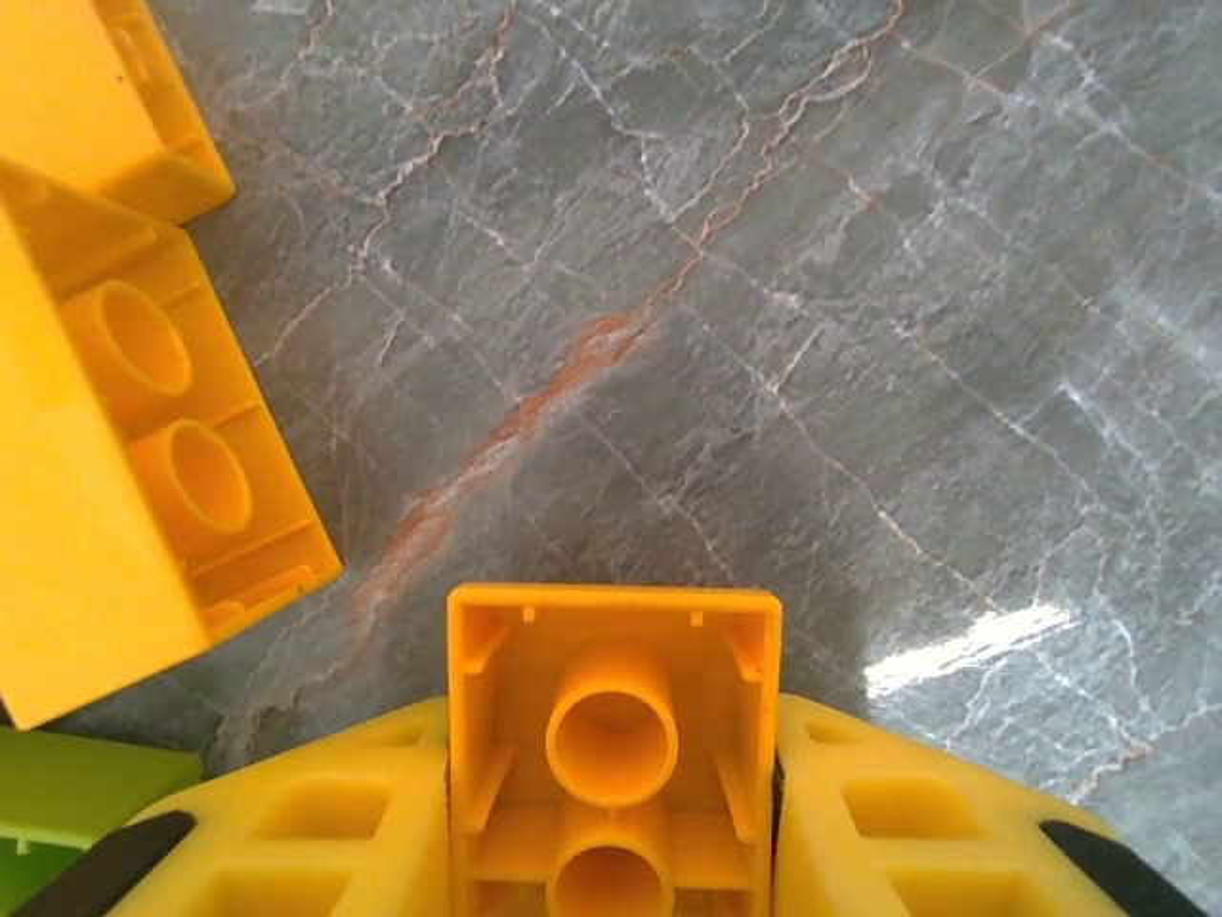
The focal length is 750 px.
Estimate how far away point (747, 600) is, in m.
0.07
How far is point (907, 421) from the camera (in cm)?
9.2
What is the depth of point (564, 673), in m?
0.08
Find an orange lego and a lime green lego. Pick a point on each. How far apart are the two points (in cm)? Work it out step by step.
Orange lego: pixel (613, 711), depth ≈ 8.1 cm
Lime green lego: pixel (69, 788), depth ≈ 8.2 cm
Offset across the image ≈ 6.0 cm
Depth offset = 8.2 - 8.1 = 0.1 cm
Straight-line distance = √(offset across the image² + depth offset²) = √(6.0² + 0.1²) = 6.0 cm
